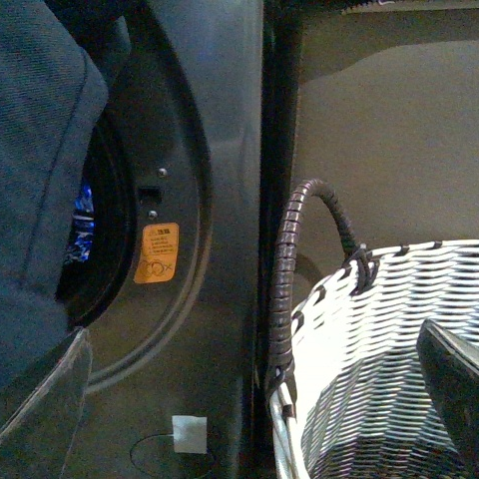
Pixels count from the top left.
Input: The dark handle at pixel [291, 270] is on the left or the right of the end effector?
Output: right
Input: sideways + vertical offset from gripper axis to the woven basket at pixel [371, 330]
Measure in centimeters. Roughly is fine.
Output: right by 14 centimeters, down by 18 centimeters
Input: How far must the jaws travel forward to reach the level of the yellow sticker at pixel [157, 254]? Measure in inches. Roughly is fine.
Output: 9 inches
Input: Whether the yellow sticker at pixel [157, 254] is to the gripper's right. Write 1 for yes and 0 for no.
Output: 0
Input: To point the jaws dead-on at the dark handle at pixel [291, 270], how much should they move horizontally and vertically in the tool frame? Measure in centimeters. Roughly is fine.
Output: right by 3 centimeters, down by 4 centimeters
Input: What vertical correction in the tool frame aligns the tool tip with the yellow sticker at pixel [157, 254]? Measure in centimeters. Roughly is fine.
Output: down by 12 centimeters
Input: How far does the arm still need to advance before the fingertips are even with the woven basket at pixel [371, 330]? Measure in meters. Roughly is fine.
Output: 0.20 meters
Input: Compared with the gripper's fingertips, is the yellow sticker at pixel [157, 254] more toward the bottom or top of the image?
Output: top
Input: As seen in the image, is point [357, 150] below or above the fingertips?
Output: above
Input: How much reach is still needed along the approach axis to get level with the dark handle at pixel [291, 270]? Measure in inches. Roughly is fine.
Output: 4 inches
